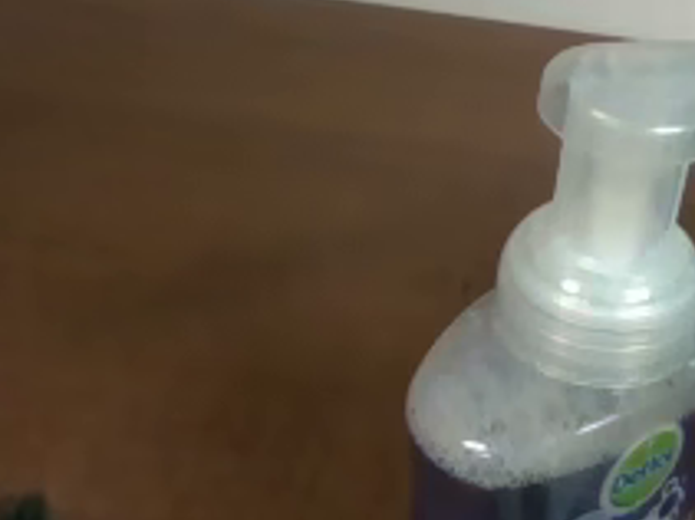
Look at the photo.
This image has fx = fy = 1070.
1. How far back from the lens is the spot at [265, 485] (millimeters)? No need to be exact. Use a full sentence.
Measured from the camera, the spot at [265, 485] is 331 mm away.
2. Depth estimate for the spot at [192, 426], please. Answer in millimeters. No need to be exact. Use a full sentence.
The spot at [192, 426] is at a depth of 352 mm.
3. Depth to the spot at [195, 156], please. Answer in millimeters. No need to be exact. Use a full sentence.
The spot at [195, 156] sits 485 mm from the camera.
